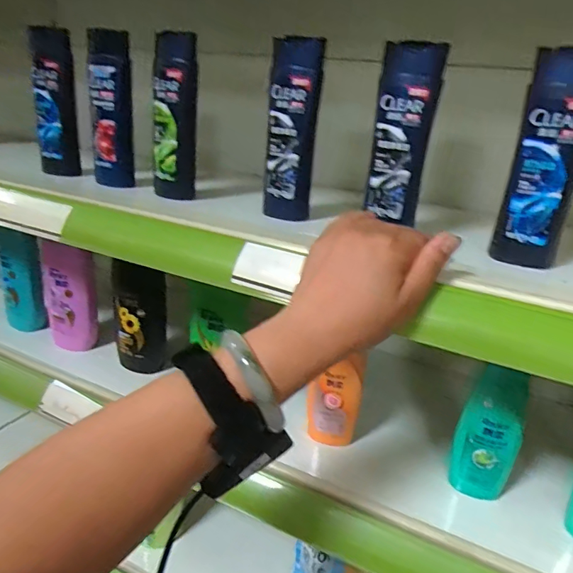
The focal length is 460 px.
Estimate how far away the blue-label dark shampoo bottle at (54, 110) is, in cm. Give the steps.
Endpoints: (49, 25), (61, 176)
Actual span ≈ 20.2 cm
Span in pixels = sqrt((61 - 49)^2 + (176 - 25)^2) = 151 px
Depth = focal length * actual span / span in pixels = 460 * 20.2 / 151 = 61.5 cm
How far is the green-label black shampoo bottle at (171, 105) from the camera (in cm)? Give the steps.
Endpoints: (176, 31), (172, 199)
Actual span ≈ 19.1 cm
Span in pixels = sqrt((176 - 172)^2 + (199 - 31)^2) = 168 px
Depth = focal length * actual span / span in pixels = 460 * 19.1 / 168 = 52.3 cm
